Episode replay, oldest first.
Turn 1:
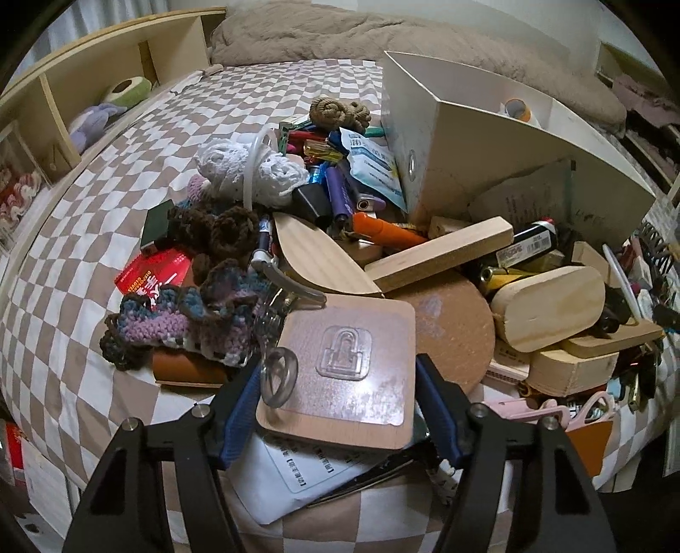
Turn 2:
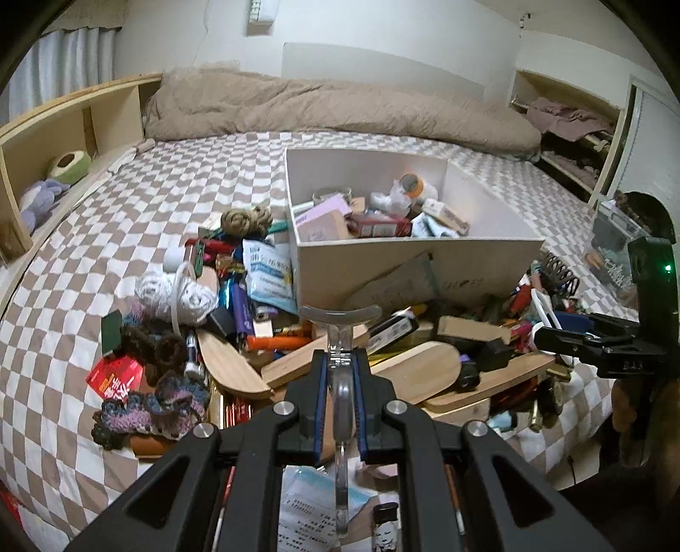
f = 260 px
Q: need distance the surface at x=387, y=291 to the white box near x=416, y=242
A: The distance is about 2.2 inches.
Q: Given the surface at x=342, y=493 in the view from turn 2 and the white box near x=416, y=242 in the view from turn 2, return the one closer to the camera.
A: That would be the surface at x=342, y=493 in the view from turn 2.
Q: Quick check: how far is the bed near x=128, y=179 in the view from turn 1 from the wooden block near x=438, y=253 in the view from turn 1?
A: It comes to 15.0 inches.
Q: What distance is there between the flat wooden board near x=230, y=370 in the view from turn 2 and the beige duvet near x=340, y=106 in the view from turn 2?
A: I'd say 40.9 inches.
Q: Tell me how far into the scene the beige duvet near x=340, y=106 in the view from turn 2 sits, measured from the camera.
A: 33.5 inches from the camera.
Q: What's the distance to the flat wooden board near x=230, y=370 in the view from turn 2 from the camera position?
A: It's about 7.8 inches away.
